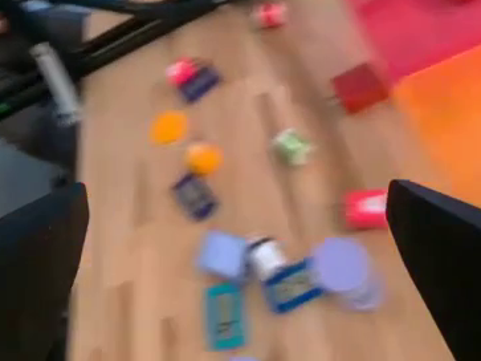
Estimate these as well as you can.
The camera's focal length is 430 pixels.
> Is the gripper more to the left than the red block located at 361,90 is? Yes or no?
yes
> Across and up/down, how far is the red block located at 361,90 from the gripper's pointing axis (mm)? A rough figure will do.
right by 172 mm and down by 86 mm
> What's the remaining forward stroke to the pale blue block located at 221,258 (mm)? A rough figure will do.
297 mm
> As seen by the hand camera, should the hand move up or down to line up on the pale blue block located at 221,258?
down
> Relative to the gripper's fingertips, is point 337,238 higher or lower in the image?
lower
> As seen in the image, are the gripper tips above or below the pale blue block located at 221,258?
above
